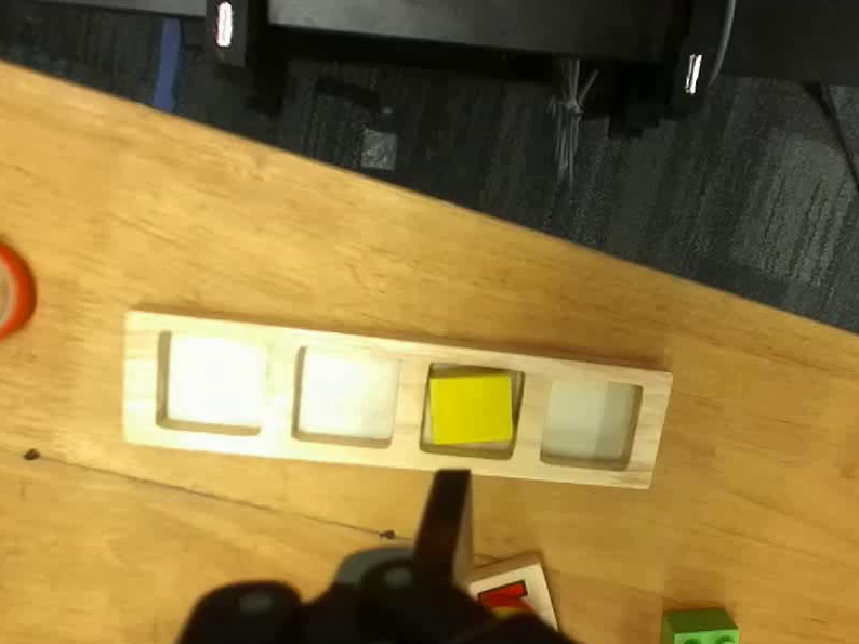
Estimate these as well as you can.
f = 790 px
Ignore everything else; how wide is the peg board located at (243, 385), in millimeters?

roughly 53 mm

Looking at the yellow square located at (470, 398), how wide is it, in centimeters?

roughly 3.3 cm

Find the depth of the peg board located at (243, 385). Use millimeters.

roughly 314 mm

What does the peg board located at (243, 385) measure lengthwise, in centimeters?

roughly 21.3 cm

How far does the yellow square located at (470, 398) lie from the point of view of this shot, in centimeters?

roughly 31.6 cm

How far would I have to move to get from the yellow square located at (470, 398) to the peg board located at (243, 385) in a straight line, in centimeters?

roughly 8.9 cm

